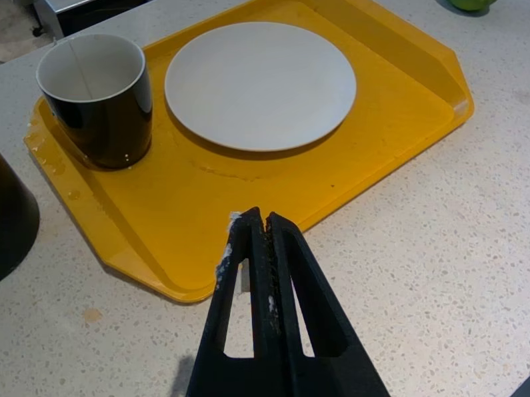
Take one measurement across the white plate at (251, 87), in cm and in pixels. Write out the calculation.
True size ≈ 21.2 cm
Edge pixels: (164, 87), (356, 87)
Size in pixels = 356 − 164 = 192 px
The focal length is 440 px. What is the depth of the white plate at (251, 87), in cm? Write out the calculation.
Distance from the camera = focal length × true size / size in pixels = 440 × 21.2 / 192 = 48.6 cm
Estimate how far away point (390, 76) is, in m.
0.511
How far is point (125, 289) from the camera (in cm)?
37.8
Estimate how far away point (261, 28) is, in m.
0.532
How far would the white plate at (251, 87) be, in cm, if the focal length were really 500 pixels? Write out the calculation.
Distance from the camera = focal length × true size / size in pixels = 500 × 21.2 / 192 = 55.2 cm
